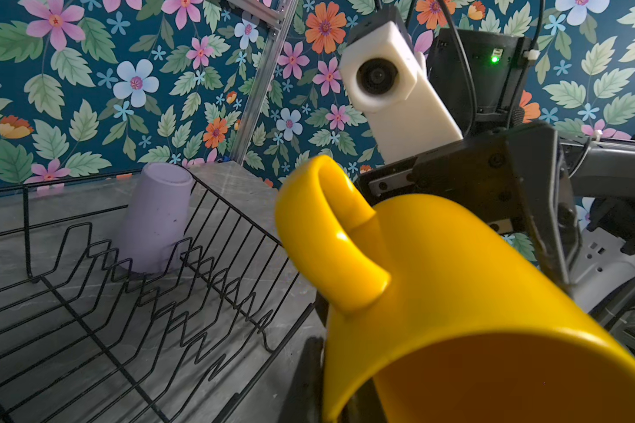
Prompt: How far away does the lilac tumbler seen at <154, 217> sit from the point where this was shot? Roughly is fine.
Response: 38 cm

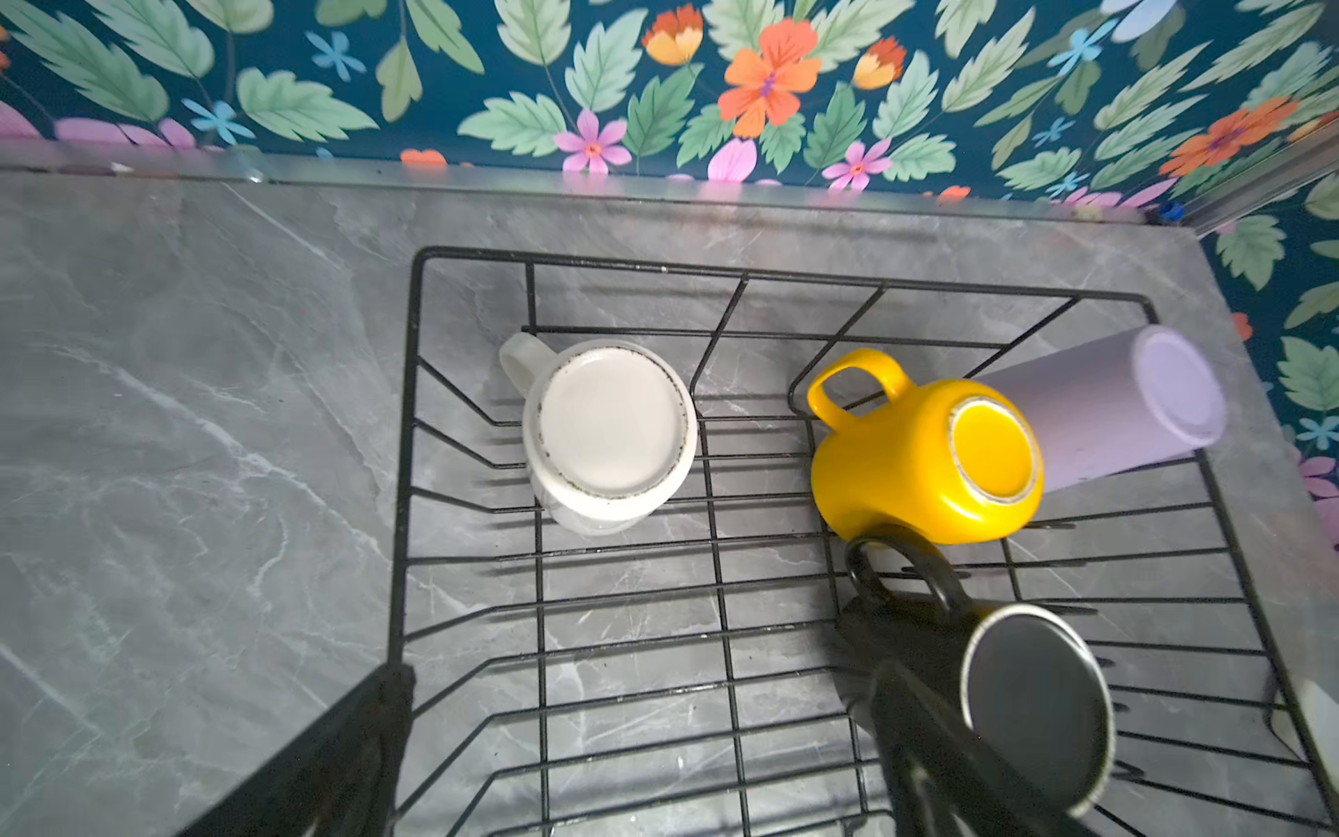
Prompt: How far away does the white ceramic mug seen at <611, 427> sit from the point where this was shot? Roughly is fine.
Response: 21 cm

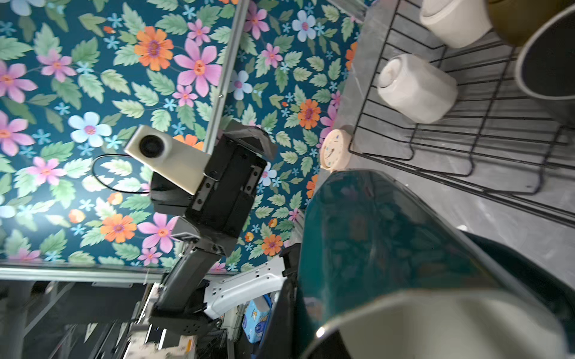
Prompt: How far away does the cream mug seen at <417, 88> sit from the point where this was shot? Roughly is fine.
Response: 31 cm

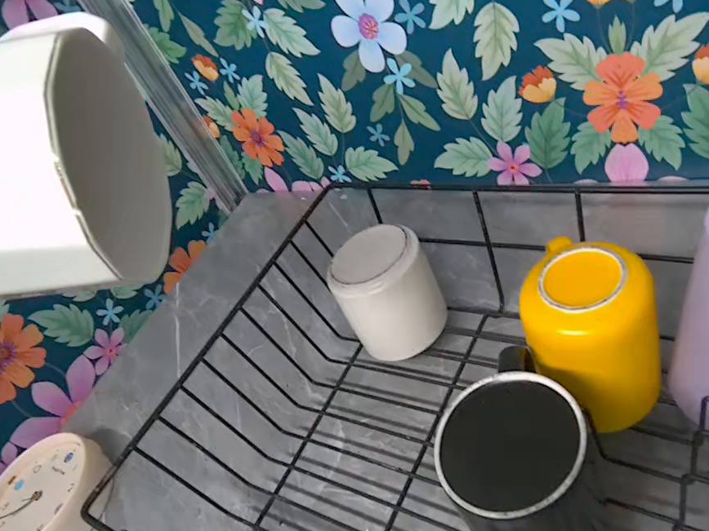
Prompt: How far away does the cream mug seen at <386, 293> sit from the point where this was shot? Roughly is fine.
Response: 43 cm

